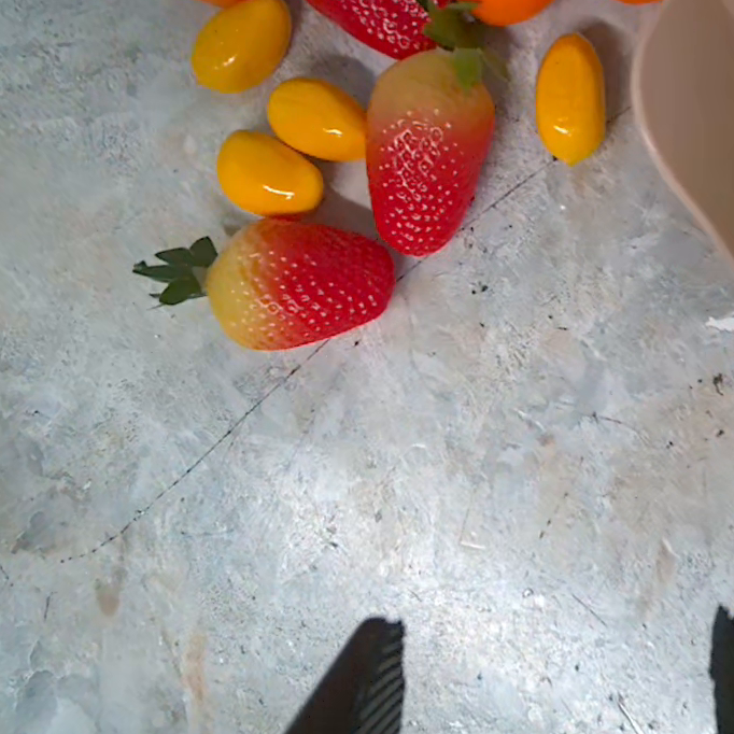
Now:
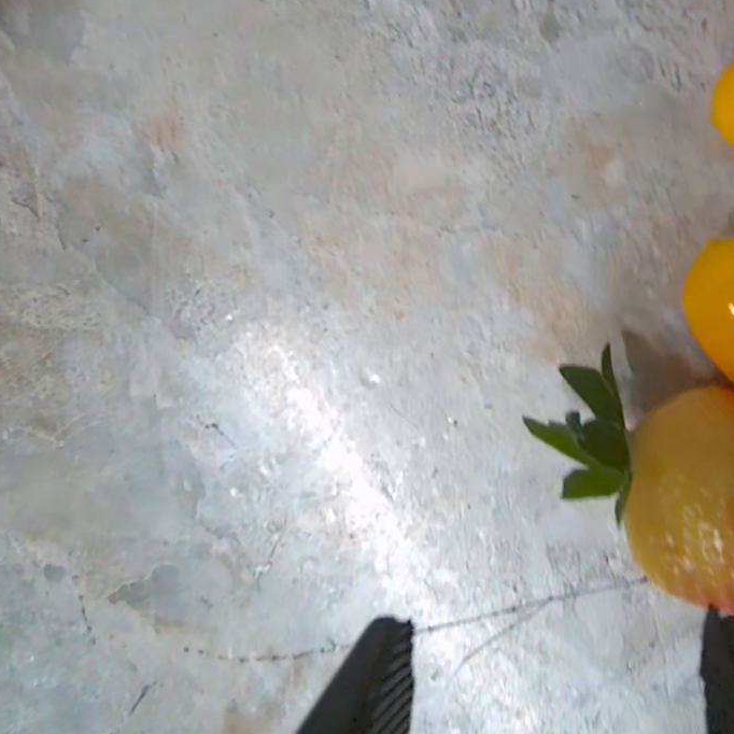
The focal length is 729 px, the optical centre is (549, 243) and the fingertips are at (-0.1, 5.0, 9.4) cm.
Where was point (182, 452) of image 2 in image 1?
[24, 438]
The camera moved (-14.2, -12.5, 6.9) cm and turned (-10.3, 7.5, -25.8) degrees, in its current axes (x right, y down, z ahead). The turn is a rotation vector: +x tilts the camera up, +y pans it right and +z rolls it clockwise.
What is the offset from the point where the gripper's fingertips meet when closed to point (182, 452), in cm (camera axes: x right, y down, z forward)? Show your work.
Match in image 1: (24, 438)
Lens distortion: small
Without the rotation = (24, 438) rotated by (10.3, -7.5, 25.8) degrees = (-141, 26)
Parallax in y = 26 − 452 = -426 px
Pixels from centre = 26 − 243 = -217 px
Depth = (focal length × move down − pixels from centre × move ahead) / parallax = (729 × (-12.5) − (-217) × 6.9) / (-426) = (-9112.5 − (-1497.3)) / (-426) = -7615.2 / (-426) = 17.9 cm
Right of the camera ≈ -9.1 cm
Down from the camera ≈ 4.8 cm
Offset = (right, down, depth) − fingertips = (-9.1, 4.8, 17.9) − (-0.1, 5.0, 9.4) = (-9.0, -0.2, 8.5) cm
Between the fingers? no
